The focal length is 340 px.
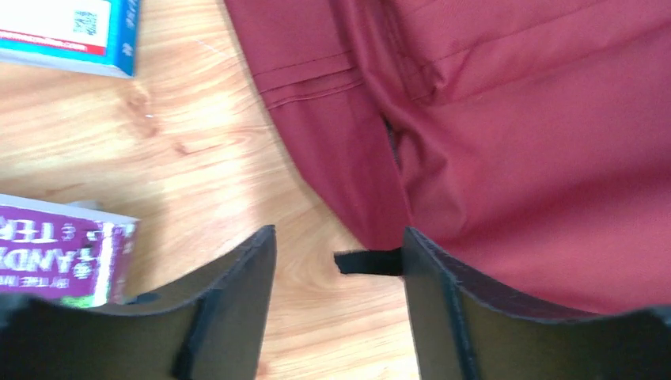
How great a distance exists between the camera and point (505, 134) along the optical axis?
202 millimetres

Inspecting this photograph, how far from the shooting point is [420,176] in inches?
7.34

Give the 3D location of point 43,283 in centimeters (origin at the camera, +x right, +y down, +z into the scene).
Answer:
(-13.3, 4.0, 15.0)

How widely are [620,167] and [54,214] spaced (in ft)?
0.987

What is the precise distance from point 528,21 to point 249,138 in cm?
16.7

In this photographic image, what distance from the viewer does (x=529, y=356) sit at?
0.171 ft

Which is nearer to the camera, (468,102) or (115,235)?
(115,235)

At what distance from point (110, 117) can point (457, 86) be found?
19.6cm

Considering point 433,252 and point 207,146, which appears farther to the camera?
point 207,146

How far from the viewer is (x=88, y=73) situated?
194mm

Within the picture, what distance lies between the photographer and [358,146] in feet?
0.629

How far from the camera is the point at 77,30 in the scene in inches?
6.79

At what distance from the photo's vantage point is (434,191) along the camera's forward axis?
0.609ft

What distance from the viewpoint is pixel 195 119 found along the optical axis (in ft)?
0.664

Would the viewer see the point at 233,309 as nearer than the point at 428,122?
Yes

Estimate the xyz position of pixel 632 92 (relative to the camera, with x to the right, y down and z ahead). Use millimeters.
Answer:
(180, -63, 209)

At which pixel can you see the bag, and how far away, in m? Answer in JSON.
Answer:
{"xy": [514, 142], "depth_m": 0.202}

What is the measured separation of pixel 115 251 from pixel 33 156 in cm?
9.0
